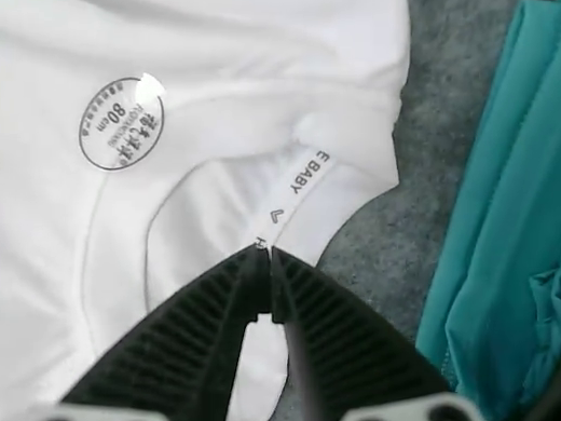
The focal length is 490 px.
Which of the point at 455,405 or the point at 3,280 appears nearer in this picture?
the point at 455,405

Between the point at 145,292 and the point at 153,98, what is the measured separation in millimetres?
65

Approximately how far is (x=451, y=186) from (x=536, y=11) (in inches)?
2.15

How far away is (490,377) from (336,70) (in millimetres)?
123

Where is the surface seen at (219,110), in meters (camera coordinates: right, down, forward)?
(-0.018, -0.029, 0.144)

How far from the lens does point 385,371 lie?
0.09 m

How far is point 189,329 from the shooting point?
99 millimetres

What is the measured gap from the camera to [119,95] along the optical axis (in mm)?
143

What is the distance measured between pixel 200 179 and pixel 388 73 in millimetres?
65

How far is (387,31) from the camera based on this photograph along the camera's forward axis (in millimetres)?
129

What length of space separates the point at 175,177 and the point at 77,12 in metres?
0.05

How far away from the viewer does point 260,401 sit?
0.19m

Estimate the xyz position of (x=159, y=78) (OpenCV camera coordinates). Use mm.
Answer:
(-35, -38, 141)

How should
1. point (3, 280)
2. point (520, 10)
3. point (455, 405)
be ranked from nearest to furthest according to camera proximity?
point (455, 405)
point (520, 10)
point (3, 280)

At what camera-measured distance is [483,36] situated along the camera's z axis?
0.14 metres

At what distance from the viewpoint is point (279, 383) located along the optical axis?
19.0cm

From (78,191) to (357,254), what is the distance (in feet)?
0.30

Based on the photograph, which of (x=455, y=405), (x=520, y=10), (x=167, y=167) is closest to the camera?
(x=455, y=405)

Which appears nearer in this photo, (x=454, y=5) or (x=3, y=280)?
(x=454, y=5)

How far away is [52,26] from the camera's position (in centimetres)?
13.7

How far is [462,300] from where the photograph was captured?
0.526 feet

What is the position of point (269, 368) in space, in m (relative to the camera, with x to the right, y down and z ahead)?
(-0.004, 0.060, 0.187)

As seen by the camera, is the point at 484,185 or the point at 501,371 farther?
the point at 501,371
